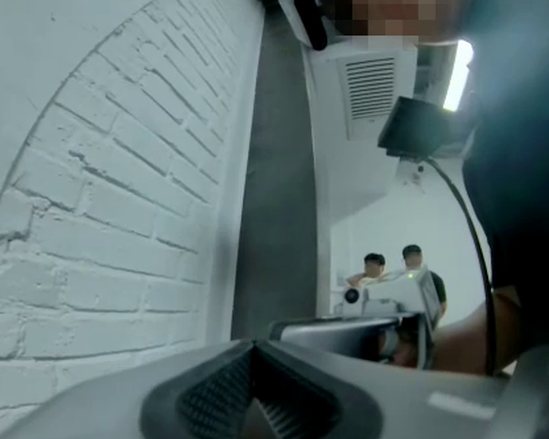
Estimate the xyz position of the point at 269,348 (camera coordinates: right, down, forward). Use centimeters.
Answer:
(-0.1, 6.6, 9.0)

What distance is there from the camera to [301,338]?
0.383 feet

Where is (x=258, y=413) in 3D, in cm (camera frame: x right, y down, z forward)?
(-1.9, 42.8, 32.2)

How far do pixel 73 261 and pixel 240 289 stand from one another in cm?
35.9

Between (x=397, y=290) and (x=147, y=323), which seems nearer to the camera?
(x=397, y=290)

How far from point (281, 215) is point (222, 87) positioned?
0.429 metres

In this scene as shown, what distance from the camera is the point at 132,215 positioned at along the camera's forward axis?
0.261 meters

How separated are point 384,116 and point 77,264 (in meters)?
2.146

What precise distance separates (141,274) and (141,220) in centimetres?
8.8

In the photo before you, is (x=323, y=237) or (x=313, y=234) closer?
(x=313, y=234)

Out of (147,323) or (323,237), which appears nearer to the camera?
(147,323)

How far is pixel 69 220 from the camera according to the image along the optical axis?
168mm

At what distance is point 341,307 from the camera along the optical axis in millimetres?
196

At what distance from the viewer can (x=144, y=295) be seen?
0.853 ft

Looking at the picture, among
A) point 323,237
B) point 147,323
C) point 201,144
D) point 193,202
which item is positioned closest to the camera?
point 147,323

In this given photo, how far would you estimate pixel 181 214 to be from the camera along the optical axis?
0.362 metres

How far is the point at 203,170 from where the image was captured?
43.9cm

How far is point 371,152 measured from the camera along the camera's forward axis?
2124mm

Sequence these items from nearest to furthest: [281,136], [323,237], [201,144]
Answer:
[201,144] < [323,237] < [281,136]

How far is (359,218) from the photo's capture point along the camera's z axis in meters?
3.177

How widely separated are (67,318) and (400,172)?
13.243 ft

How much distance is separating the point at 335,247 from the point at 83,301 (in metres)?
3.209

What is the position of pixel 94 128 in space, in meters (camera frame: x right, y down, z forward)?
(-0.246, -0.141, 0.205)
